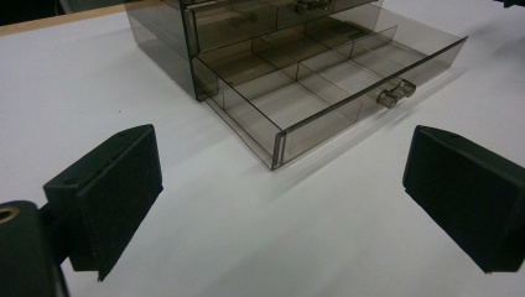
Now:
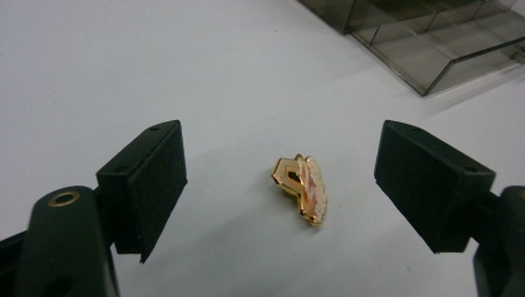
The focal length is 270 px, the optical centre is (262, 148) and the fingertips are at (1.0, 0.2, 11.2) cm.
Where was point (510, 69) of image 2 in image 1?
[384, 112]
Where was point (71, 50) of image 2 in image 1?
out of view
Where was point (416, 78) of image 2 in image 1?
[267, 147]
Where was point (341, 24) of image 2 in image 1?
[192, 91]
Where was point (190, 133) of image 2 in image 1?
out of view
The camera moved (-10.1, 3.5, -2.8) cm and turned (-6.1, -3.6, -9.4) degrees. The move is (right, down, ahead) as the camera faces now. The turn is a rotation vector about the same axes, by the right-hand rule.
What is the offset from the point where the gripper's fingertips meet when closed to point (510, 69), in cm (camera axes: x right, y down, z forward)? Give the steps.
Match in image 1: (384, 112)
Lens distortion: small
Without the rotation = (384, 112) rotated by (6.1, 3.6, 9.4) degrees = (414, 104)
Shift in x = 414 - 510 = -96 px
Pixels from centre = 414 - 262 = 152 px
Depth = (focal length · move right - pixels from centre · move ahead) / shift = (270 · (-10.1) - 152 · (-2.8)) / (-96) = (-2727 - (-425.6)) / (-96) = -2301.4 / (-96) = 24.0 cm
Right of the camera ≈ 22.3 cm
Down from the camera ≈ -7.1 cm
From the fingertips = (right, down, depth) - fingertips = (22.3, -7.1, 24.0) - (1.0, 0.2, 11.2) = (21.3, -7.3, 12.8) cm
If I closed now, would that point be between the fingertips? no
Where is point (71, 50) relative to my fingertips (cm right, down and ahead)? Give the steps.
Match in image 1: out of view, so can't triangulate
Estimated depth ≈ 19.0 cm
Right of the camera ≈ -13.7 cm
Down from the camera ≈ -7.0 cm
From the fingertips = (right, down, depth) - fingertips = (-13.7, -7.0, 19.0) - (1.0, 0.2, 11.2) = (-14.7, -7.2, 7.8) cm
If I closed now, would that point be between the fingertips? no
